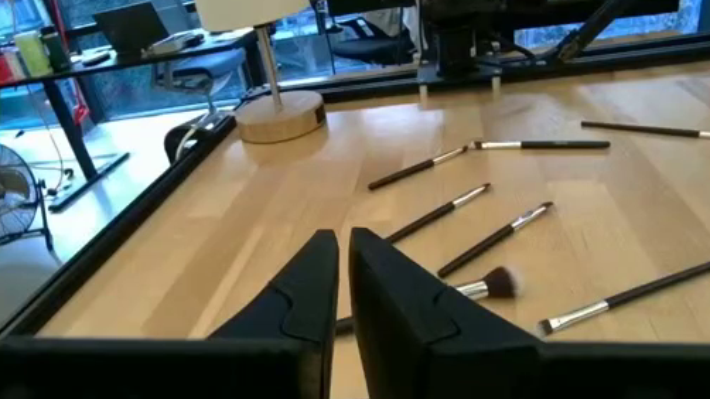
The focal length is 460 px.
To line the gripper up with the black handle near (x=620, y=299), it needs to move 19 cm right.
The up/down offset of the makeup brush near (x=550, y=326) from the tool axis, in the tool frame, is 13 cm down.
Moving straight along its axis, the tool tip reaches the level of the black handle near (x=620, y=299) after 15 cm.
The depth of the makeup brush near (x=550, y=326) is 29 cm.
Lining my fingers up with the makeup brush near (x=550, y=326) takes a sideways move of 15 cm right.
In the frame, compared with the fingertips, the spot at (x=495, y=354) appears lower.
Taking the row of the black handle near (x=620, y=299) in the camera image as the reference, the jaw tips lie above it.
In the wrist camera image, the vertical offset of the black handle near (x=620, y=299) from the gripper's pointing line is 12 cm down.
